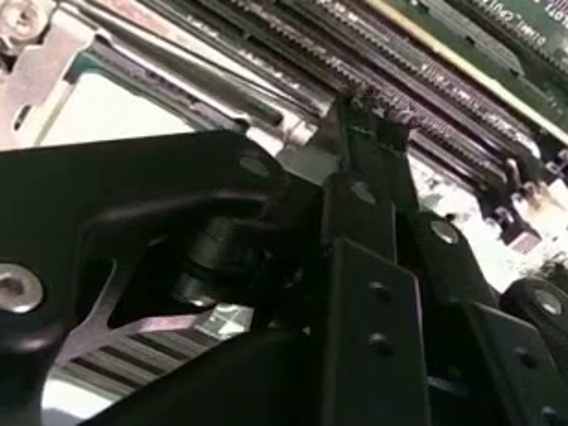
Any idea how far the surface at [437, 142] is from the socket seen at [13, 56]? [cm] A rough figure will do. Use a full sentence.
The surface at [437, 142] and the socket seen at [13, 56] sit about 10 centimeters from each other.
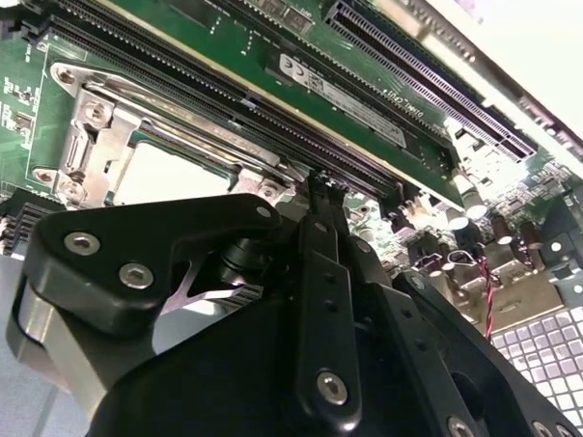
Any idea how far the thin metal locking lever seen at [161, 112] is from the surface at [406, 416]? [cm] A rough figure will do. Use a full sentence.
The thin metal locking lever seen at [161, 112] and the surface at [406, 416] sit about 12 centimeters from each other.
